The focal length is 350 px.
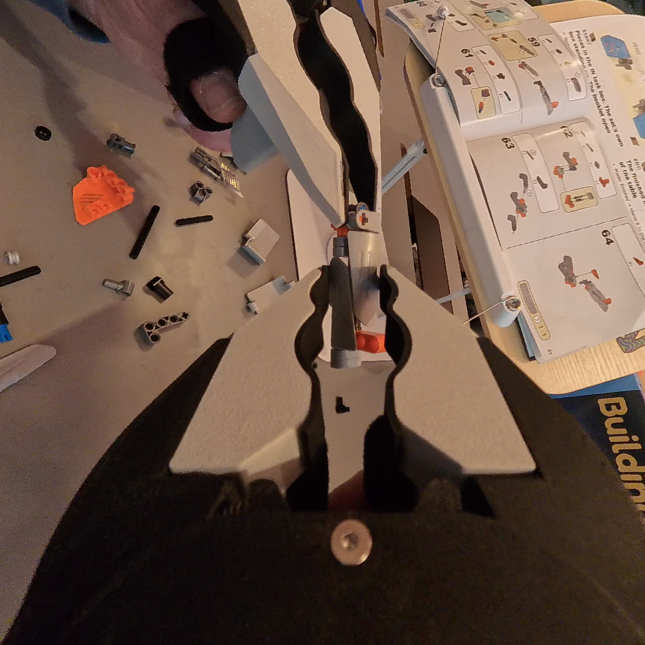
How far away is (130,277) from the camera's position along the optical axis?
0.243 m

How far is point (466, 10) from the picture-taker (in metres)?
0.292

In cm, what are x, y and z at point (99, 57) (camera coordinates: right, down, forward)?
(-16.2, -19.7, 26.1)

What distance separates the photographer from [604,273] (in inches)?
9.92

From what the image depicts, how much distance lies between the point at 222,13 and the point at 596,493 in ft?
0.549

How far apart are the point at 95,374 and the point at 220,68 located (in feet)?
0.581

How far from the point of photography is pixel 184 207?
283 millimetres

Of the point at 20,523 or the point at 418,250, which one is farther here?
the point at 418,250

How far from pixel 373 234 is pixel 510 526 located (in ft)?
0.356

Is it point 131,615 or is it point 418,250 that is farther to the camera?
point 418,250

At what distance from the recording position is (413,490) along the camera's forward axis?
0.265 meters

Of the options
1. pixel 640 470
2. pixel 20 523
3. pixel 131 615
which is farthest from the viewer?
pixel 640 470

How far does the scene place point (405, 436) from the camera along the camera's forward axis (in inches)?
2.76

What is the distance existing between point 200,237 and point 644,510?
1.274 ft

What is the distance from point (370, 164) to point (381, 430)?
8.74 inches

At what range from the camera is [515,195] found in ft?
0.833

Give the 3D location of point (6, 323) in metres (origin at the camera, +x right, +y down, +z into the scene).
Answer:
(-0.157, -0.001, 0.192)

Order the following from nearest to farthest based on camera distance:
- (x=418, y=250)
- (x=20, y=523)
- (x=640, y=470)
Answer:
(x=20, y=523) < (x=640, y=470) < (x=418, y=250)

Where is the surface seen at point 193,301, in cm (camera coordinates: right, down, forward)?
(-9.3, -1.7, 26.9)

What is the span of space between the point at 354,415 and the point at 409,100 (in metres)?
0.720

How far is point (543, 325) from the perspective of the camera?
246 millimetres

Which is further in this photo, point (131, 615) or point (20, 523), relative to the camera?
point (20, 523)

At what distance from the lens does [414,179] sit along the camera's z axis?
627mm
